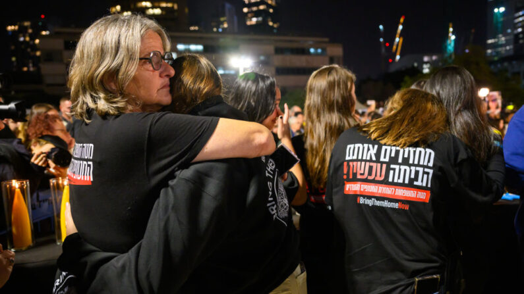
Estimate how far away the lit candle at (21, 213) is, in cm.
201.4
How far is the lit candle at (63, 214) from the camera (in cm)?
208.6
